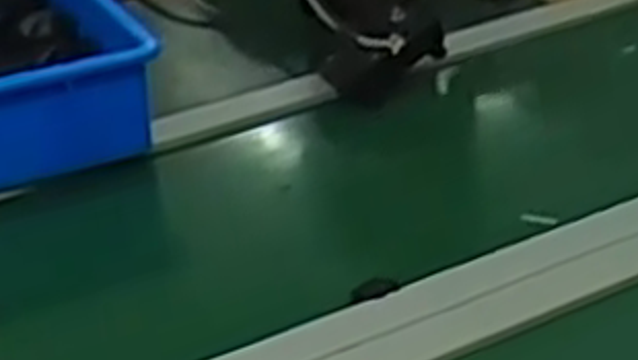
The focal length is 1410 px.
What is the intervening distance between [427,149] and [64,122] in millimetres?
642

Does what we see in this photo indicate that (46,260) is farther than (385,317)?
Yes

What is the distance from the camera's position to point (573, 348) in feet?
3.042

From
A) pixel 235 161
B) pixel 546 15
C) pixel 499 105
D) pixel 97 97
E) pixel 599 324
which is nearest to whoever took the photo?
pixel 599 324

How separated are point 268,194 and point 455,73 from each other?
1.136 ft

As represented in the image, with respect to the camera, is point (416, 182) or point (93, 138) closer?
point (93, 138)

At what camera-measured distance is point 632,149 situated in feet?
5.186

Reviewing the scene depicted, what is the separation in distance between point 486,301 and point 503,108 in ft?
2.407

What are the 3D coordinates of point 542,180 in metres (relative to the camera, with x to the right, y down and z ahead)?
(0.259, 0.000, 1.625)

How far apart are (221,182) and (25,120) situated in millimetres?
758

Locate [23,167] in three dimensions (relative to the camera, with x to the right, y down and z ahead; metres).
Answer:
(-0.232, -0.010, 1.121)

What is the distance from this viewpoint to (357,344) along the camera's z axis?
849 mm

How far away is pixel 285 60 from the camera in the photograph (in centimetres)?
136.7

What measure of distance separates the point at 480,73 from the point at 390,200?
0.213 m

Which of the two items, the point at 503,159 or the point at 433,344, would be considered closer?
the point at 433,344

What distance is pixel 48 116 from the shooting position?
111.3cm

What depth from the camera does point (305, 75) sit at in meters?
1.272

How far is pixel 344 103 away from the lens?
4.331 ft

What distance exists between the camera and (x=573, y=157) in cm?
160.9

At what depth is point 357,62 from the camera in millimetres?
1245

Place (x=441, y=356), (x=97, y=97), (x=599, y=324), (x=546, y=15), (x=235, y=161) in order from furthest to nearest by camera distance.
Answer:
(x=235, y=161) → (x=546, y=15) → (x=97, y=97) → (x=599, y=324) → (x=441, y=356)

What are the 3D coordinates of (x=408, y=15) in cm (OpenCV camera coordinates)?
(7.9, -14.4, 123.7)

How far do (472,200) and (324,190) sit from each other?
198 mm
